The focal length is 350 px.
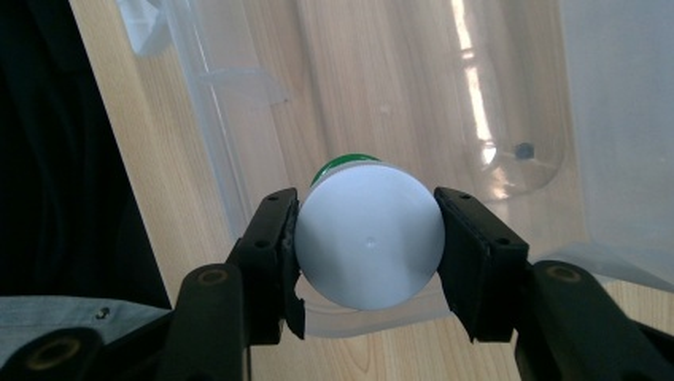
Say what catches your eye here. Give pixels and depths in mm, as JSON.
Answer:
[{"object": "white-capped bottle", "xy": [369, 237], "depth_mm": 86}]

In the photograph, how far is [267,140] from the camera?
215 mm

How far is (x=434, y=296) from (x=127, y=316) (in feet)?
0.924

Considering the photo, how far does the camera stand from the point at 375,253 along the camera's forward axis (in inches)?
3.40

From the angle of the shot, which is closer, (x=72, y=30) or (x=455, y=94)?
(x=455, y=94)

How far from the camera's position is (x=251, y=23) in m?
0.204

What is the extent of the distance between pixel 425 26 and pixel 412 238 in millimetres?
164

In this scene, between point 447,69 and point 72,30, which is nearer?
point 447,69

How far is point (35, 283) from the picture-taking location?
246 mm

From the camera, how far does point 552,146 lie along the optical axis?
0.215 m

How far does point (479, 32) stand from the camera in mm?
204

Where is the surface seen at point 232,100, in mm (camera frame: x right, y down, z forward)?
(-63, -55, 212)

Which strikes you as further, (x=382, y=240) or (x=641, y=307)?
(x=641, y=307)

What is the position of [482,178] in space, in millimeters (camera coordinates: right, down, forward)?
(93, -8, 219)

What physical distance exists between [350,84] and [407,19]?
5.0cm

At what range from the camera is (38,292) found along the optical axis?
25.0 centimetres

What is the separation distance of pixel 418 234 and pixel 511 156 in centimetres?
16.1

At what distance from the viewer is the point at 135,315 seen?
0.330 m
